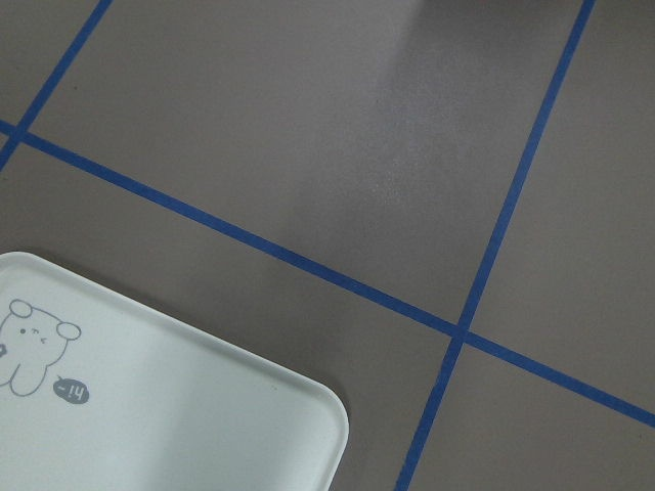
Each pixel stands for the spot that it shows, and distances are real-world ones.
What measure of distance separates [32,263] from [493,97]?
410 mm

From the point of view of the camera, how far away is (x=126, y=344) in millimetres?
362

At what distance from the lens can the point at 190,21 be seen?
0.42 m

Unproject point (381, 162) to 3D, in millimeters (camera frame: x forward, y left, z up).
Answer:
(406, -46, 70)

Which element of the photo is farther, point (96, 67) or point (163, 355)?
point (96, 67)

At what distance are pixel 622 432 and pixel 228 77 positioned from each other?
1.435 ft

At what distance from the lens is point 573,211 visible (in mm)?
406

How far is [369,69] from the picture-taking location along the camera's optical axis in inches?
16.63

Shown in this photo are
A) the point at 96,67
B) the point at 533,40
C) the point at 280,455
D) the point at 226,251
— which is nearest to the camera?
the point at 280,455

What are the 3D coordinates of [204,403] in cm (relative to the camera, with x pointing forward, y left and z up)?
(35.7, 9.3, -12.1)

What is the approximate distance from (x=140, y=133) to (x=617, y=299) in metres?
0.42

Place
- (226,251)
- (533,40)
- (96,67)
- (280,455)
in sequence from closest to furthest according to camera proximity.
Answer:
(280,455) → (226,251) → (96,67) → (533,40)

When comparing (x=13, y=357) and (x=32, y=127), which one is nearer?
(x=13, y=357)

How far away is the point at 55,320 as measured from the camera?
1.189 feet

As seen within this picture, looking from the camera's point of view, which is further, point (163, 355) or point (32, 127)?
point (32, 127)

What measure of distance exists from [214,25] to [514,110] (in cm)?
27.9

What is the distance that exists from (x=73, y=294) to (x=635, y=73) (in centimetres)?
52.7

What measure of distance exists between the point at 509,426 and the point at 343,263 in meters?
0.18

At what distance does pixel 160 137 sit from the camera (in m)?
0.40

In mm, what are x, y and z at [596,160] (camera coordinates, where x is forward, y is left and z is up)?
(417, -237, 74)

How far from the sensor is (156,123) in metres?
0.40

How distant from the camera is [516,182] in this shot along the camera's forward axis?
16.07 inches

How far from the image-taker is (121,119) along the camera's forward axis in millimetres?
400
